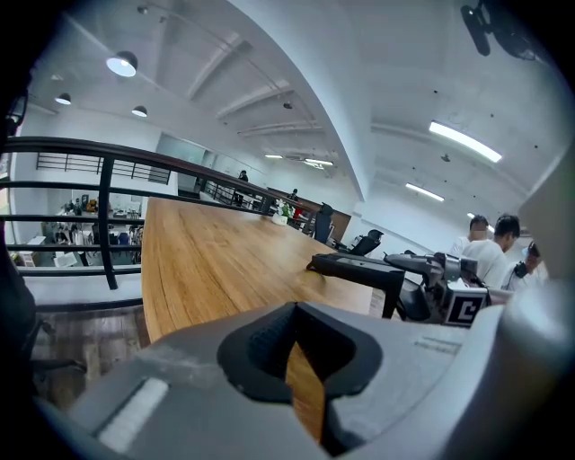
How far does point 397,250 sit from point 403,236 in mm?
529

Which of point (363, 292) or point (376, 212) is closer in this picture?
point (363, 292)

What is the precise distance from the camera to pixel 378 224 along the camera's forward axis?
4486mm

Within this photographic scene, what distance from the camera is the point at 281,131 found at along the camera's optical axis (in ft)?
13.927

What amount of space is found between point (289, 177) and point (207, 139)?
3.946 metres

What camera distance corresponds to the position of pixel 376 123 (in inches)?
87.35

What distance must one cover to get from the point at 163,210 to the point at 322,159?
216.61 inches

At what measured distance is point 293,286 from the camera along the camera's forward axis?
1.150 ft

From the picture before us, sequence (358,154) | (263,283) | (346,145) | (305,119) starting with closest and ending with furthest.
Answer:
1. (263,283)
2. (346,145)
3. (358,154)
4. (305,119)

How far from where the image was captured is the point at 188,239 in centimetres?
34.8

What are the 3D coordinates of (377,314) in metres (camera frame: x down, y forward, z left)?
(1.207, 1.627, -1.302)

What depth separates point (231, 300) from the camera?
0.225 metres

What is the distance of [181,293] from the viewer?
0.186m

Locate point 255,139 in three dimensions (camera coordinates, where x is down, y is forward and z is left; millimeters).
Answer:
(-4293, 5472, 1569)

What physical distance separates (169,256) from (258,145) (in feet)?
23.020

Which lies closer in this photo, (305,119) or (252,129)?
(305,119)

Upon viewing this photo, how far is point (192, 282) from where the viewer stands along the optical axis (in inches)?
8.68

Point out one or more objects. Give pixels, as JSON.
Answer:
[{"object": "phone", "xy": [360, 264]}]
